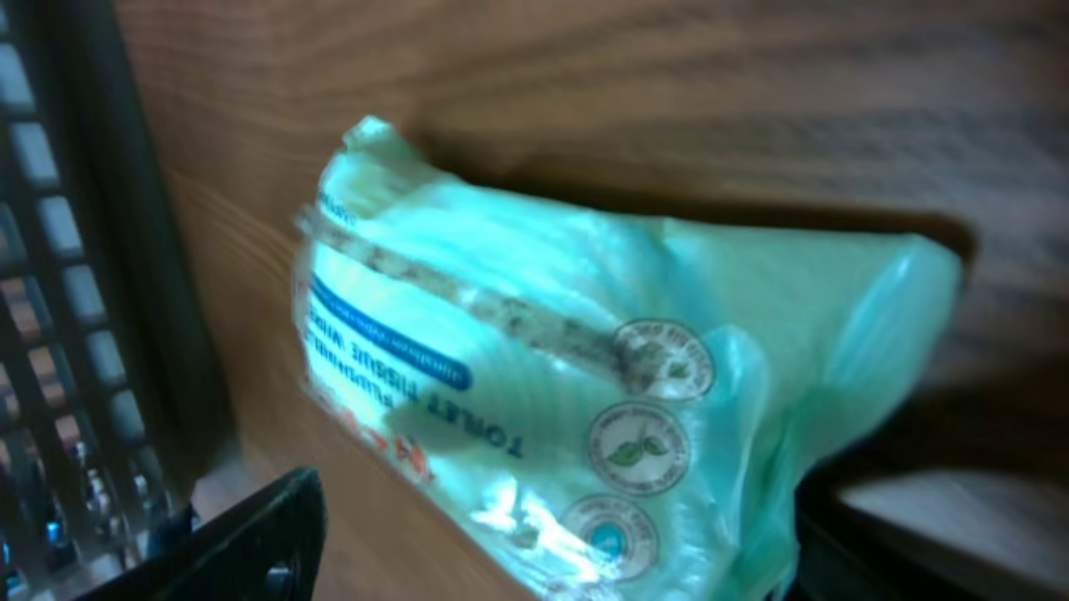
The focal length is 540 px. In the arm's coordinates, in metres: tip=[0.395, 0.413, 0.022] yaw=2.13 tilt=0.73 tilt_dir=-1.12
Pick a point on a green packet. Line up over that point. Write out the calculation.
Green packet: at (603, 369)
Spot straight below the gripper: (528, 496)
Gap right in the image ≈ 0.018 m
Gap up in the image ≈ 0.033 m
Image right, in the arm's axes = (cos(yaw), sin(yaw)) = (cos(2.13), sin(2.13)) = (-0.531, 0.848)
Image up, in the arm's axes = (-sin(yaw), cos(yaw)) = (-0.848, -0.531)
Move = gap right × image right + gap up × image up = 0.018 × (-0.531, 0.848) + 0.033 × (-0.848, -0.531) = (-0.038, -0.002) m
Target = tip + move = (0.395, 0.413) + (-0.038, -0.002) = (0.357, 0.411) m
Length of the move = √((-0.038)² + (-0.002)²) = 0.038 m
Lined up to begin with (within 0.02 m)? 0.038 ≥ 0.02, so no
